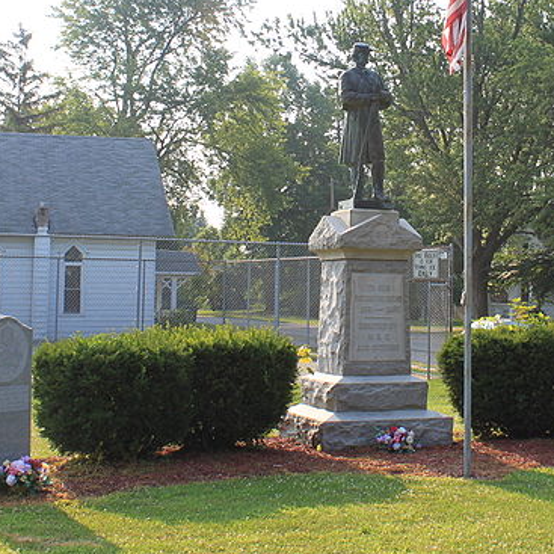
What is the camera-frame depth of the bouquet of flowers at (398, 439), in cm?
1104.7
